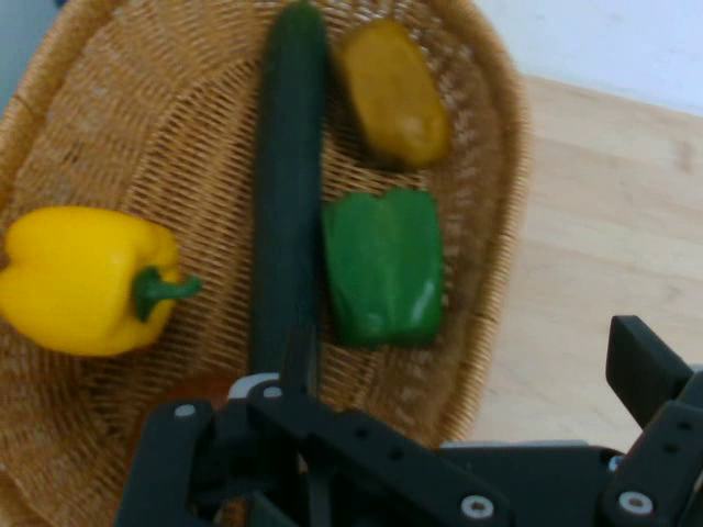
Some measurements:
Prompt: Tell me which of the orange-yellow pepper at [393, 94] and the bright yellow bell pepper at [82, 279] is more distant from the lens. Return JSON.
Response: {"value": "orange-yellow pepper"}

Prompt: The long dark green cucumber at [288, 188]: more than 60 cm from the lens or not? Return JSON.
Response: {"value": false}

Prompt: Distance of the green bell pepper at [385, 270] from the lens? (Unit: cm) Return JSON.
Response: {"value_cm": 33.4}

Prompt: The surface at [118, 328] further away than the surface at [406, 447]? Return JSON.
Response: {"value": true}

